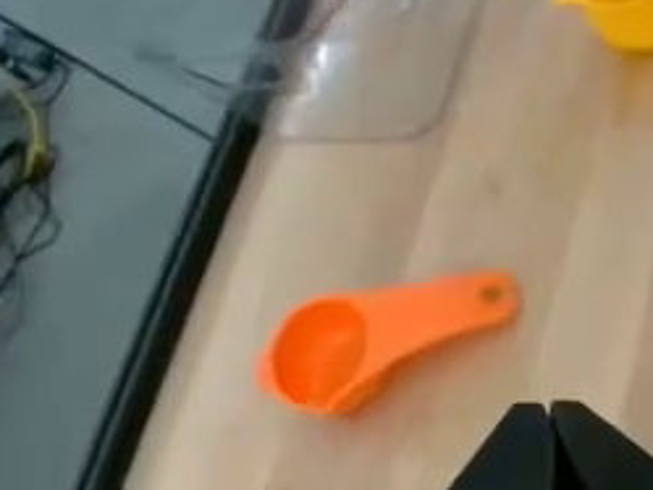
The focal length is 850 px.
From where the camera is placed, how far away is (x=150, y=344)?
1.784 ft

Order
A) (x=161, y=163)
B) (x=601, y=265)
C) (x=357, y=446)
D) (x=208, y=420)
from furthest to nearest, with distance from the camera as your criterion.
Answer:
1. (x=161, y=163)
2. (x=208, y=420)
3. (x=357, y=446)
4. (x=601, y=265)

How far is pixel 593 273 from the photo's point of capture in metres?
0.39

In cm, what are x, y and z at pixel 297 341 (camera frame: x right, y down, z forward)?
(-1.3, 5.1, 44.9)

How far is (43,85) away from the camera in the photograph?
291.3cm

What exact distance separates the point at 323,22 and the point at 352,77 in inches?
2.52

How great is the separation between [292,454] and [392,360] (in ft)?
0.29

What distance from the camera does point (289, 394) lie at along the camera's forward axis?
1.416ft

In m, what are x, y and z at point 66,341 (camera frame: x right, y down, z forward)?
(-0.627, 0.244, 2.234)

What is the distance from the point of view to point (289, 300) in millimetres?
507

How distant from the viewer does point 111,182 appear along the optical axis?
242.6 cm

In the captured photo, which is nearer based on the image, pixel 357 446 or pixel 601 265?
pixel 601 265

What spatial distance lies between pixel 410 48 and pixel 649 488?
1.583 feet

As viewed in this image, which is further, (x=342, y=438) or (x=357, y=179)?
(x=357, y=179)

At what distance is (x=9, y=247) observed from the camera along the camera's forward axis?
8.571 ft

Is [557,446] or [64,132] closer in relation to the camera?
[557,446]

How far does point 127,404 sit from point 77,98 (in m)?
2.37

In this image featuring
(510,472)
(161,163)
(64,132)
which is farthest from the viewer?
(64,132)

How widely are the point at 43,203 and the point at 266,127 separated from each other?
2.15m

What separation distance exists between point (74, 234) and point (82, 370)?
17.29 inches

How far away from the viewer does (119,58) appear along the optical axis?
2.70m

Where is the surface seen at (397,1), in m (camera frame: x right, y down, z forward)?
(0.047, -0.157, 0.558)

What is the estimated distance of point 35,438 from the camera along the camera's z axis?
2147 mm
